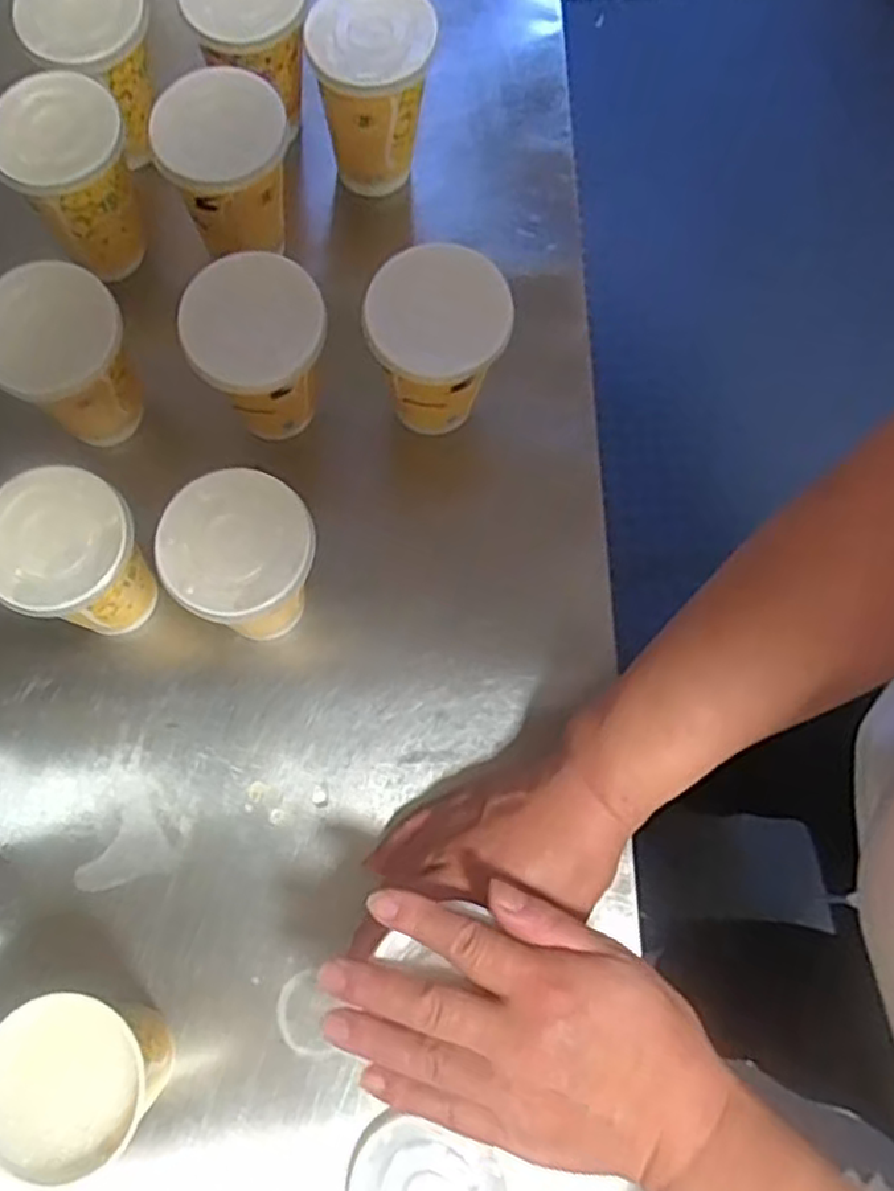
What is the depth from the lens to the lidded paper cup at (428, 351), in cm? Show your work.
Opposite edges: (438, 243), (438, 435)
True size across the view ≈ 11.1 cm
Size in pixels = 435 - 243 = 192 px
Focal length ≈ 870 px
Depth = focal length · true size / size in pixels = 870 · 11.1 / 192 = 50.3 cm
